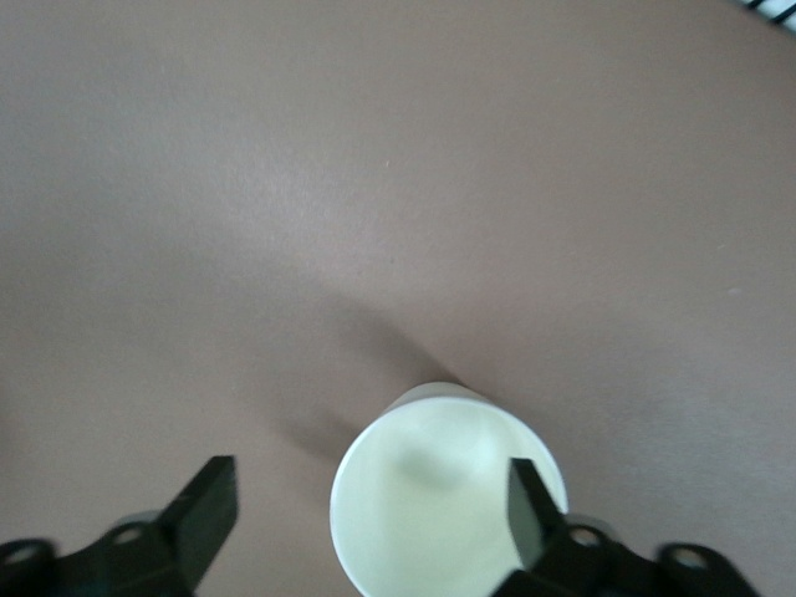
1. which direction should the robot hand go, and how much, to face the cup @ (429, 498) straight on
Right by 23 mm; down by 35 mm
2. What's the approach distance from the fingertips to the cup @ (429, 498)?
60 mm
